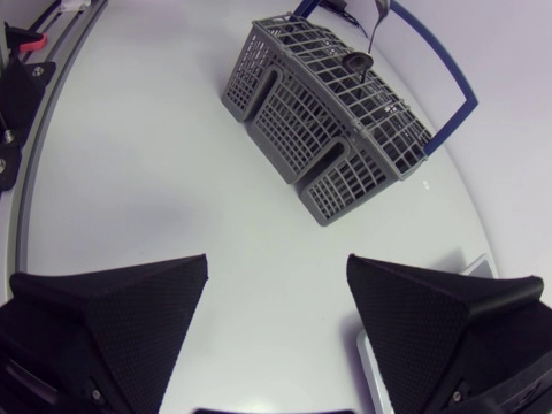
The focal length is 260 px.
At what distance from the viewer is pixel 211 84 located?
1.056 feet

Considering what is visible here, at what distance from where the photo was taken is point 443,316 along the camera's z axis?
4.8 cm

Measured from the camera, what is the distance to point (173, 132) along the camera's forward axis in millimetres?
262

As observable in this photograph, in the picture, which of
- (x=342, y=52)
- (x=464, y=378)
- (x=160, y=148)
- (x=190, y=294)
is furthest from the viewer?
(x=342, y=52)

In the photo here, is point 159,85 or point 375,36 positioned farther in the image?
point 375,36

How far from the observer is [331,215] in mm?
279

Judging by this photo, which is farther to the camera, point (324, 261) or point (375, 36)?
point (375, 36)

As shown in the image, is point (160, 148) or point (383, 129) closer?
point (383, 129)

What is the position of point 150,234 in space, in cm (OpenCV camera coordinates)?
(-10.9, 2.4, 20.8)

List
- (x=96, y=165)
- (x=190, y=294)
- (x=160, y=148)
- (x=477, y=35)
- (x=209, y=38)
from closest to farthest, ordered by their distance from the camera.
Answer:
(x=190, y=294) < (x=96, y=165) < (x=160, y=148) < (x=209, y=38) < (x=477, y=35)

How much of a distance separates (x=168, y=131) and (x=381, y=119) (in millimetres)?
223

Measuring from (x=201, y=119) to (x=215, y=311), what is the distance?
0.697ft

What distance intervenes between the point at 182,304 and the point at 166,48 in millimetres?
381

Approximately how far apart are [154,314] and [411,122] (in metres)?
0.292

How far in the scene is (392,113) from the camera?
24.3 cm

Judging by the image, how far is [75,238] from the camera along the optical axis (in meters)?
0.173

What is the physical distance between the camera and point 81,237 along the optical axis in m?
0.176

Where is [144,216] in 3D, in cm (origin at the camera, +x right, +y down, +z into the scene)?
(-11.7, 1.0, 21.2)

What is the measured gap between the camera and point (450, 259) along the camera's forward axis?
400mm

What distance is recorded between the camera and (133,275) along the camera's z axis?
0.065 m

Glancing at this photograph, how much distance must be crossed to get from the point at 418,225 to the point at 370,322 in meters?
0.365

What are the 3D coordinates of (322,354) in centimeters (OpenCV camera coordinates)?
(4.5, 14.7, 22.6)

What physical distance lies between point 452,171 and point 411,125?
473 millimetres
